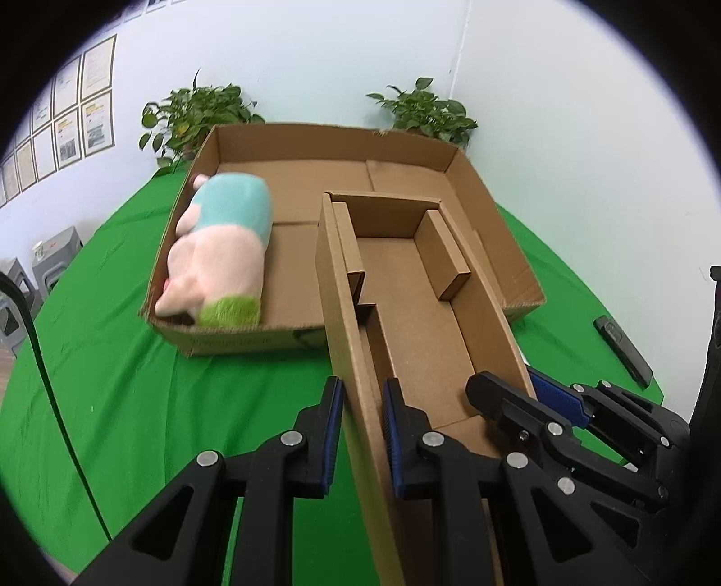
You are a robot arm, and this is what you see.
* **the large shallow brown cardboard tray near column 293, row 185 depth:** 35.3 cm
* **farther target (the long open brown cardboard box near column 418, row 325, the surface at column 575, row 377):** The surface at column 575, row 377
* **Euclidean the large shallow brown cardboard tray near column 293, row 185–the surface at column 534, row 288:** 35.3 cm
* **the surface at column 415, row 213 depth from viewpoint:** 17.6 cm
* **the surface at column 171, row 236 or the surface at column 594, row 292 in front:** The surface at column 171, row 236
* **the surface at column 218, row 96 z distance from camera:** 69.3 cm
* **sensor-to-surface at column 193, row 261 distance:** 18.4 cm
